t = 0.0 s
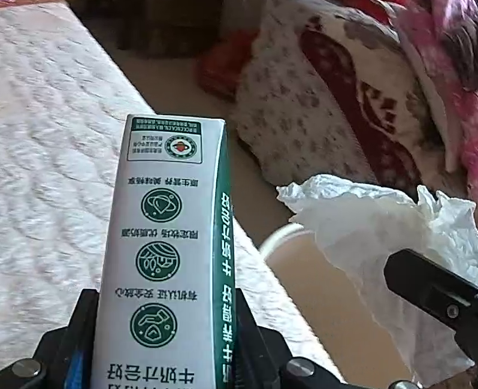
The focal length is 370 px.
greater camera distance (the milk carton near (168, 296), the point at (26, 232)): The point at (26, 232)
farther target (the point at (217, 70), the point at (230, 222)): The point at (217, 70)
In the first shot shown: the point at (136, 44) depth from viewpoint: 53 in
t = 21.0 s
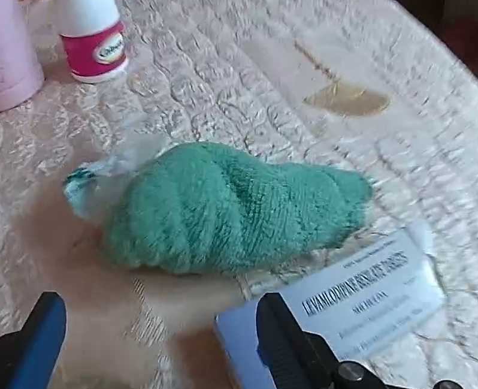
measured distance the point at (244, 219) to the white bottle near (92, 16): 7 in
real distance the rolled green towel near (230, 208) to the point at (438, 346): 5 in
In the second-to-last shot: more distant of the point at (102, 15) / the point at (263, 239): The point at (102, 15)
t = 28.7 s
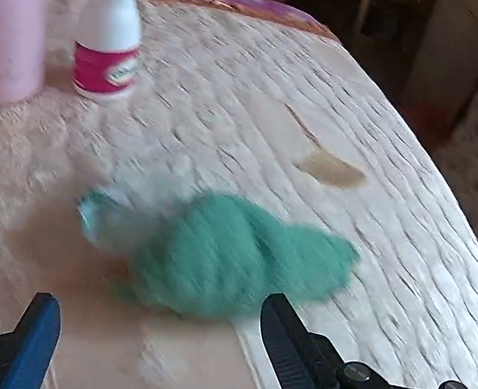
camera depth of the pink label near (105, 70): 10 in
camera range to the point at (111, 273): 7 in
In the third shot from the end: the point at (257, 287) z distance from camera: 10 in
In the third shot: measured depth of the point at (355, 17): 46 in
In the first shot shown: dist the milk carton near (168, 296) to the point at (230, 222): 1 in
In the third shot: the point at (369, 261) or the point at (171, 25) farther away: The point at (171, 25)
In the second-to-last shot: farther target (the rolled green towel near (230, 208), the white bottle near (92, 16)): The white bottle
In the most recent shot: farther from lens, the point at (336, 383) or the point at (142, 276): The point at (142, 276)
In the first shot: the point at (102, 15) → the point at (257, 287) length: 65 in
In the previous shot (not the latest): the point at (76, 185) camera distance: 7 in
